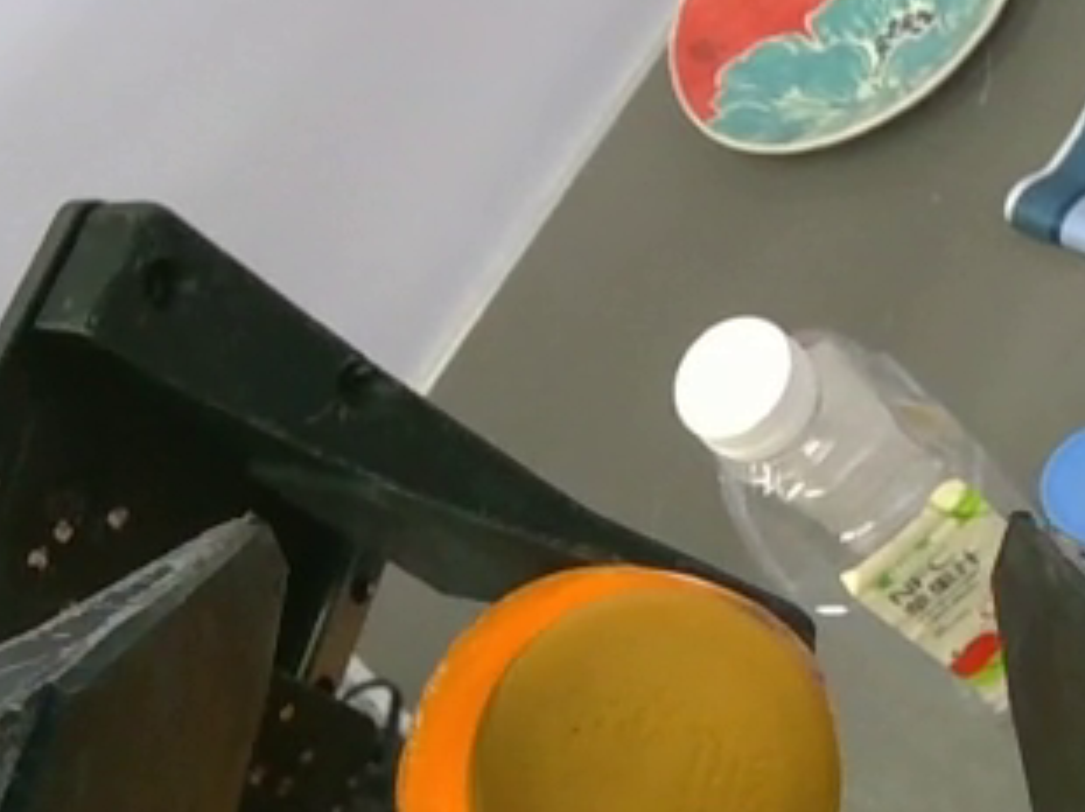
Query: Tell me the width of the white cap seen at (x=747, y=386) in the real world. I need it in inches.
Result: Roughly 1.7 inches.
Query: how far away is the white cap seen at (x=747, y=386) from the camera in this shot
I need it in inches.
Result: I'd estimate 15.7 inches.
